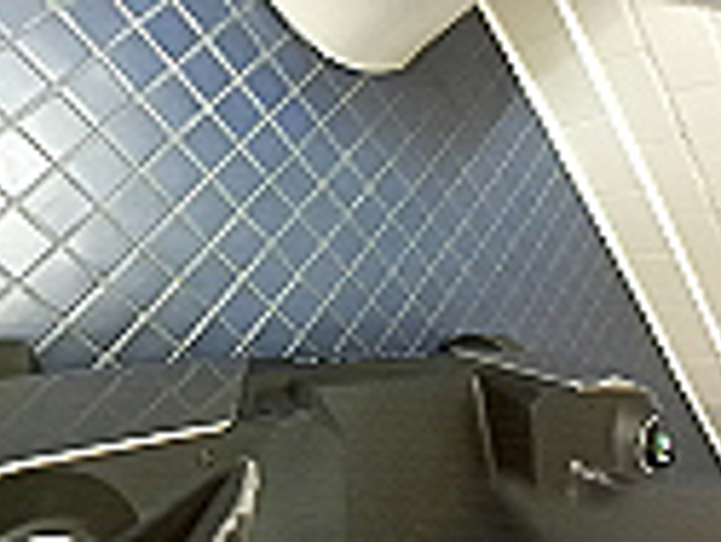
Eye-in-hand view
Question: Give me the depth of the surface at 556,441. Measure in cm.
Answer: 46.5 cm

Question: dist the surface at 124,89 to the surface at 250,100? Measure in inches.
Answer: 5.3 in

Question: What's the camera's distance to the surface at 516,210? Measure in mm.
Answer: 846 mm

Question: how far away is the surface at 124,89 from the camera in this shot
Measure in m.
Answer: 0.499 m

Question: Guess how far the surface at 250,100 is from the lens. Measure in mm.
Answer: 576 mm

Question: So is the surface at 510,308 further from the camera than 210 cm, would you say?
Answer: nope

